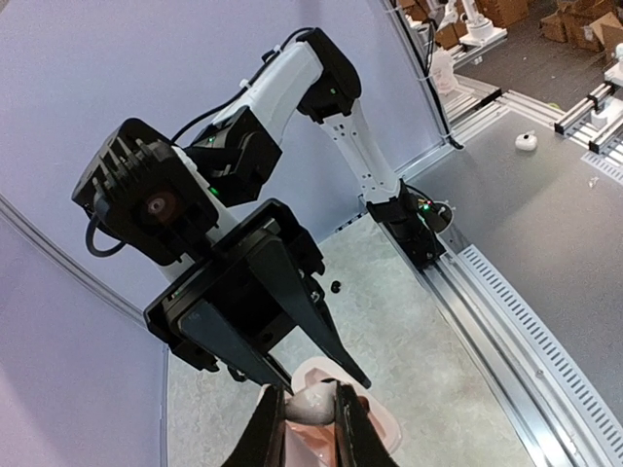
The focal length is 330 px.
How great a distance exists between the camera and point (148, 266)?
2.735 feet

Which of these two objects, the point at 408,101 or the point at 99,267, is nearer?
the point at 408,101

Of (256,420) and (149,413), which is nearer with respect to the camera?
(256,420)

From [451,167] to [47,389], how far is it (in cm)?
106.1

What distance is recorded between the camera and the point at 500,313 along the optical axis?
0.472 m

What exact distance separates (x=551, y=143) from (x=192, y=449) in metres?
1.084

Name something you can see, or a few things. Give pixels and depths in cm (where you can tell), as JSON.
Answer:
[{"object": "open case", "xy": [379, 427]}, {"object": "pale pink-white earbud", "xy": [311, 405], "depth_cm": 9.0}]

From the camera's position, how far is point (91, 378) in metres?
0.619

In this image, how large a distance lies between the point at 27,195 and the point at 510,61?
10.646 ft

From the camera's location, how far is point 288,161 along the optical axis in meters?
0.768

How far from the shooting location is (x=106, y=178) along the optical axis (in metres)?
0.100

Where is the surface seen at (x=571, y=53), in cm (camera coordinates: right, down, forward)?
(218.1, -145.8, 187.5)

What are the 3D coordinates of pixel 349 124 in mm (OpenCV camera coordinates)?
(61, -156, 475)

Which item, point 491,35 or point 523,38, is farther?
point 523,38

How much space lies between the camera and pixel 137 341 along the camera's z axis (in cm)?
84.6

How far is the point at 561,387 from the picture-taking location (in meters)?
0.340

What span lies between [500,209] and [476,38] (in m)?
0.877

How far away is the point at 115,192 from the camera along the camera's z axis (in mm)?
96
